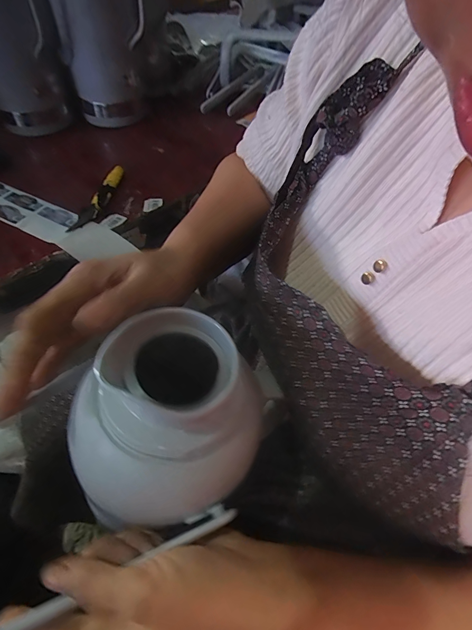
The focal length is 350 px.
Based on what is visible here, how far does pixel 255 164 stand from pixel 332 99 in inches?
5.84

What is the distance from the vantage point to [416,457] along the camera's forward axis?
19.6 cm

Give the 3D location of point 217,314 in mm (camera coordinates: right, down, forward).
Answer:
(-25, -1, 480)

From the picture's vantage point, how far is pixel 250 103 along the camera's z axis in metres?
0.725

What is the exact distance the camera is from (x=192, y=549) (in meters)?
0.198

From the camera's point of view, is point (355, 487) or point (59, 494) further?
point (59, 494)

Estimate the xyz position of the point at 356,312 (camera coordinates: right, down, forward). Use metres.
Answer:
(0.080, -0.002, 0.228)

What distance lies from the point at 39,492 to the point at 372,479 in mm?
390

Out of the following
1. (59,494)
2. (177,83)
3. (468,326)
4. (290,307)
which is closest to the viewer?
(468,326)

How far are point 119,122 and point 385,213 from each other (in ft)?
2.103

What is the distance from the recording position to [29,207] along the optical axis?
53.2 cm

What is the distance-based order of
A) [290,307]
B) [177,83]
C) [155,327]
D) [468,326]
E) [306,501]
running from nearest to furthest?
1. [468,326]
2. [155,327]
3. [290,307]
4. [306,501]
5. [177,83]

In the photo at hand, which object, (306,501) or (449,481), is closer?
(449,481)

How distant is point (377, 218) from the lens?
0.220m

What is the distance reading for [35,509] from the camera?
0.421 metres

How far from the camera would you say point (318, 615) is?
0.616ft

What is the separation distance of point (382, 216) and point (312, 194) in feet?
0.200

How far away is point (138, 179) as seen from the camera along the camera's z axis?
0.574 metres

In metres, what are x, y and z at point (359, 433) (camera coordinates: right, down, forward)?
(0.079, 0.076, 0.222)

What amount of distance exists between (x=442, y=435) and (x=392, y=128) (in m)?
0.171

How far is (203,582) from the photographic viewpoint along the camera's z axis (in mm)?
186

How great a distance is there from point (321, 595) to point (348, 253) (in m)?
0.207

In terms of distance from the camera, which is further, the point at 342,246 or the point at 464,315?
the point at 342,246
